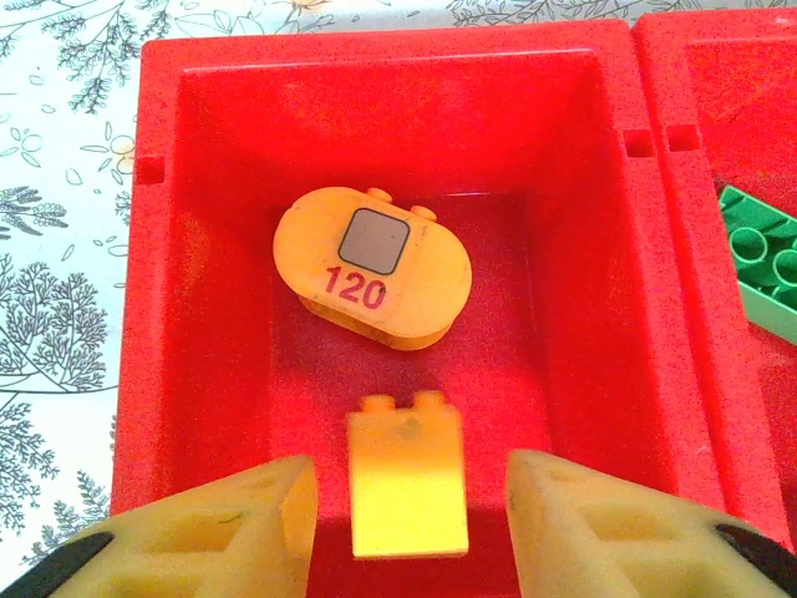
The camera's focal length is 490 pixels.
Horizontally speaking, is the orange-yellow brick near (409, 505) between the green brick near (762, 256) and the right edge of the image? No
With a barrier placed midway between the green brick near (762, 256) and the orange-yellow brick near (409, 505), which side of it in the image, right or left, would the arm reach to grab the orange-yellow brick near (409, 505)? Left
Sweeping a ruler's edge top-to-bottom across the picture, which object does it meet first, the orange-yellow brick near (409, 505) or the green brick near (762, 256)? The green brick
